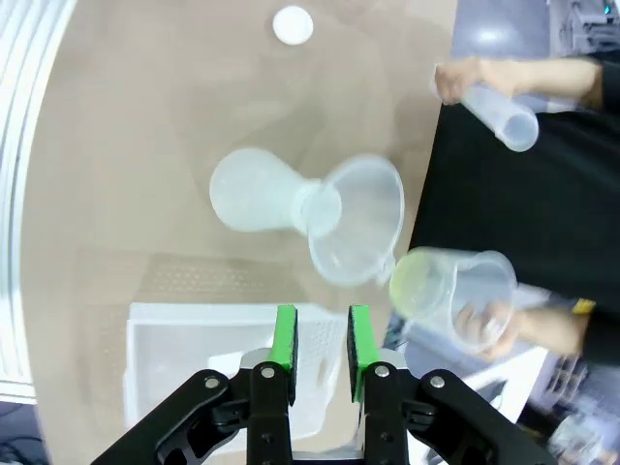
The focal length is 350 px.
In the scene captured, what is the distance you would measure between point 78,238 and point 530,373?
1917 millimetres

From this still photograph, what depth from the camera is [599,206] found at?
0.39 meters

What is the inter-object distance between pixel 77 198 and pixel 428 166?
1.825ft

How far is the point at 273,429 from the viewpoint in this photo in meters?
0.08

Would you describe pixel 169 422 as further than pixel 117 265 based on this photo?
No

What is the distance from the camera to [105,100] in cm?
31.3

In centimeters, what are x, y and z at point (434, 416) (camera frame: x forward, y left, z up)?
(9.2, -3.7, -5.4)

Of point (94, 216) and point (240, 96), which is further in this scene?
point (240, 96)

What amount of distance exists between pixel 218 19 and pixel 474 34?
2.23 metres

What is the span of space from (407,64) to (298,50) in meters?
0.21

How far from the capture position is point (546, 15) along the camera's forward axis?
8.217 ft

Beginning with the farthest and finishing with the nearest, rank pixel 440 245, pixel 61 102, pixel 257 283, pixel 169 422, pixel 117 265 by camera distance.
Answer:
pixel 440 245 > pixel 257 283 > pixel 117 265 > pixel 61 102 > pixel 169 422

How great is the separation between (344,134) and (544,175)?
32.3 centimetres

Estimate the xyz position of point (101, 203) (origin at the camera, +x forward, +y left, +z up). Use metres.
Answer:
(0.339, 0.232, 0.037)

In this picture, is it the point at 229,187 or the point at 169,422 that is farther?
the point at 229,187

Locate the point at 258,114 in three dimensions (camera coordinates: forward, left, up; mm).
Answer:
(416, 67, 152)

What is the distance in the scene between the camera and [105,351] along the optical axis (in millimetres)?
370

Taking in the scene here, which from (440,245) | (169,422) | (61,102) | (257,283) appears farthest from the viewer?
(440,245)

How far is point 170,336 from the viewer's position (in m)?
0.42

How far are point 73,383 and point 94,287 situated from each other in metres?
0.14

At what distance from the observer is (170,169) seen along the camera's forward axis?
1.231 ft

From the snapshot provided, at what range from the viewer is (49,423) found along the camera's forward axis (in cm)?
33.2

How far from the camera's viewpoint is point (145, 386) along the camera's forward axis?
0.41m
